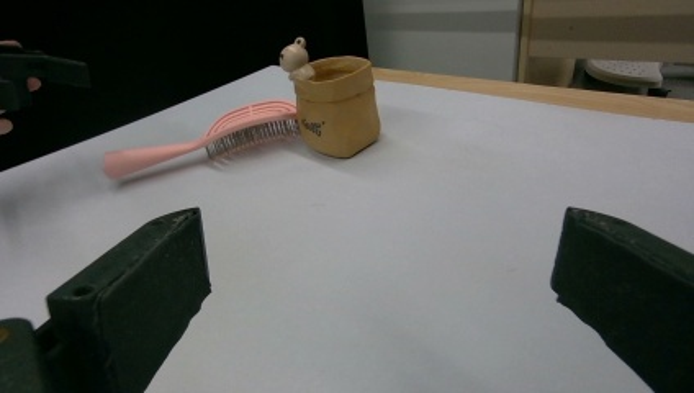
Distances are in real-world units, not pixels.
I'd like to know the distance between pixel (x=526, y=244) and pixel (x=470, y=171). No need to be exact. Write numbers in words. Ninety-one millimetres
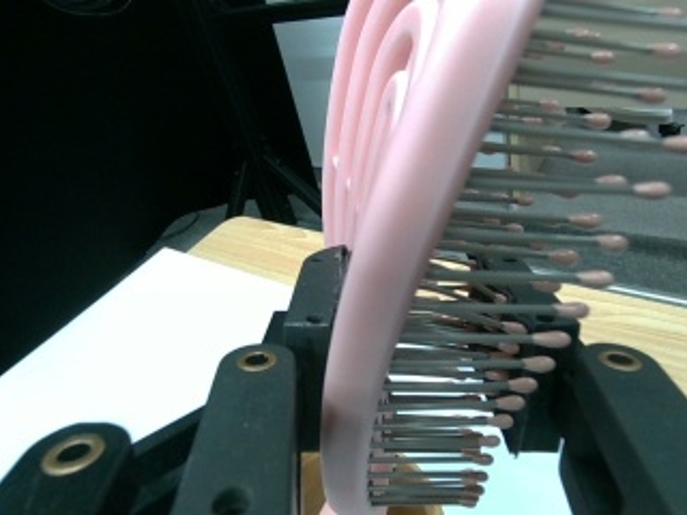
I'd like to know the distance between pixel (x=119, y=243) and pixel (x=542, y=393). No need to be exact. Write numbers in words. One thousand four hundred thirty-six millimetres
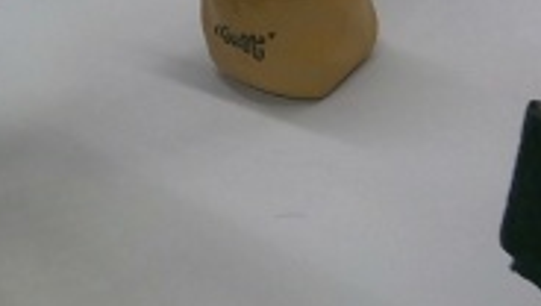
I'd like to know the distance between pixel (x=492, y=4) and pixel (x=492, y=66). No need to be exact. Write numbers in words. Fifty-four millimetres
